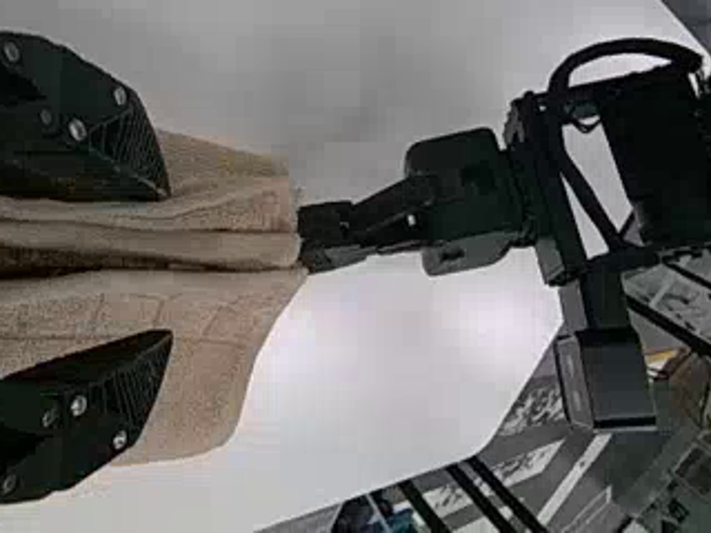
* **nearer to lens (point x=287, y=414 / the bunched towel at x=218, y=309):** The bunched towel at x=218, y=309.
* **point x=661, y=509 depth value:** 340.0 inches.
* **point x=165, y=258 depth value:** 10.2 inches.
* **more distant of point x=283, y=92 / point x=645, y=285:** Point x=645, y=285.
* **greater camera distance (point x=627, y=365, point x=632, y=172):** Point x=632, y=172.
